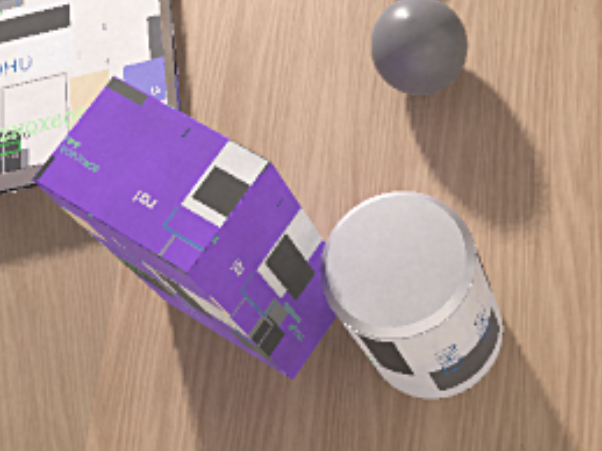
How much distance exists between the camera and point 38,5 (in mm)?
787

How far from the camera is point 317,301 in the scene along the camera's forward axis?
63.9 cm

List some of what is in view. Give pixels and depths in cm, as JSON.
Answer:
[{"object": "book", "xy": [36, 12], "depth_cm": 78.5}, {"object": "ball", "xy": [419, 45], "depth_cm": 66.5}, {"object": "can", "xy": [412, 294], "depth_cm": 54.3}, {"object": "box", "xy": [196, 222], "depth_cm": 53.1}]

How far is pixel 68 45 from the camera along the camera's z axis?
767 mm

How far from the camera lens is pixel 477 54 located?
0.713m

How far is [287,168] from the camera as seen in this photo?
0.717 metres

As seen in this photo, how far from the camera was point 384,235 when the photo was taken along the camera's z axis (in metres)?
0.559

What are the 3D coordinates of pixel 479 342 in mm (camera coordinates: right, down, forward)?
(89, 59, 591)

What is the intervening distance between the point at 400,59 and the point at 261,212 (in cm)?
16.7

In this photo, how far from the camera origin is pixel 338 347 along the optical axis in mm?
662

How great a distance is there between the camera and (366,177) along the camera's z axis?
70.0 centimetres

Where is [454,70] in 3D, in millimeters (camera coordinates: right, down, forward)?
(87, -88, 679)
